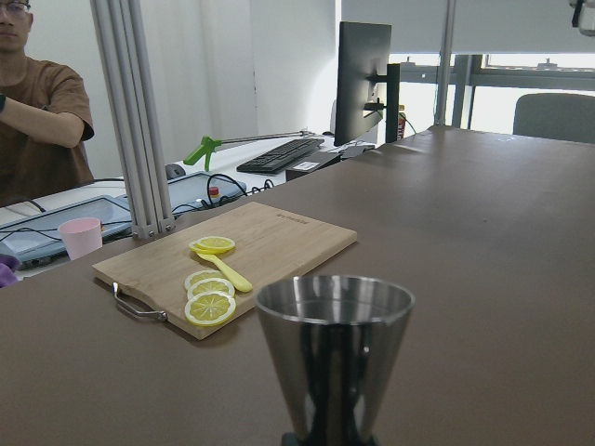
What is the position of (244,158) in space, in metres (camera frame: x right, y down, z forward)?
(-0.198, -0.250, 1.610)

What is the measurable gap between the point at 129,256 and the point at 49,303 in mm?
121

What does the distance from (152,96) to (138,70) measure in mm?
43

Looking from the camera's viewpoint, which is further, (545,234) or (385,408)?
(545,234)

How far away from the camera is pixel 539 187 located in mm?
944

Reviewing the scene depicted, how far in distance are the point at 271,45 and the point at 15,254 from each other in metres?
2.121

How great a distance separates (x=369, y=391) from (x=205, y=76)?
2858 mm

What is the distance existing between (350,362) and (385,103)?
1.515 meters

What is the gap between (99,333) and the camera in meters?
0.500

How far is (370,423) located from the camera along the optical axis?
0.414ft

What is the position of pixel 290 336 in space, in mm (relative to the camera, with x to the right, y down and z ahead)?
(-2, 30, 118)

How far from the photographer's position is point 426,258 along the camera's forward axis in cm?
65.4

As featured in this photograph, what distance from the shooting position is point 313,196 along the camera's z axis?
92.2 cm

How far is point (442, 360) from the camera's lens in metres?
0.449

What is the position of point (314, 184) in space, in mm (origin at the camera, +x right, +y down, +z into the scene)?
(38, -95, 996)

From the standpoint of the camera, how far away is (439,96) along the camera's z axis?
61.03 inches

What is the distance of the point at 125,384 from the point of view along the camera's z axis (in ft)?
1.396

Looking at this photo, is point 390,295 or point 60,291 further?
point 60,291

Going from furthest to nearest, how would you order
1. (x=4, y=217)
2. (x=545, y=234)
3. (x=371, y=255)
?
(x=4, y=217)
(x=545, y=234)
(x=371, y=255)

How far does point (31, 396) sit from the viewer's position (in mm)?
413

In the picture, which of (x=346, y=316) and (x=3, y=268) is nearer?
(x=346, y=316)

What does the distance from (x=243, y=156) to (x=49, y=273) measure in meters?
1.075

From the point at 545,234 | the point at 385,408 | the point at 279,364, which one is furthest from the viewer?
the point at 545,234
